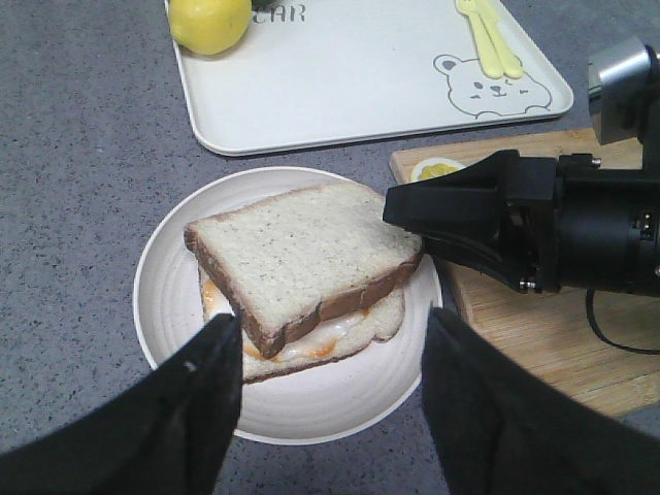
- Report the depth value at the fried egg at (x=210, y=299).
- 12.4 in
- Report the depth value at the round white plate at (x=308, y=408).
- 12.1 in
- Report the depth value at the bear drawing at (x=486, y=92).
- 20.1 in
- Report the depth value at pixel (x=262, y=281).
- 11.7 in
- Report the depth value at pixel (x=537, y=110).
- 19.8 in
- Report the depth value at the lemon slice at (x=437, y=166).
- 16.5 in
